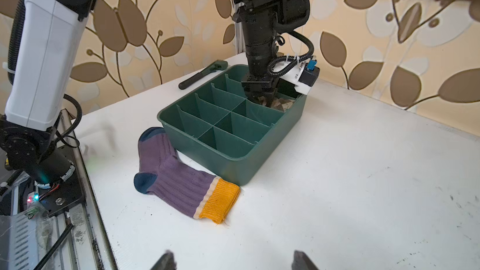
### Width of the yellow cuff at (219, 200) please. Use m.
0.052

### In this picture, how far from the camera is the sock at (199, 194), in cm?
36.3

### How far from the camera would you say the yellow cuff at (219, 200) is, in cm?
34.6

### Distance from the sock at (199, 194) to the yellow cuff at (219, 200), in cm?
4.1

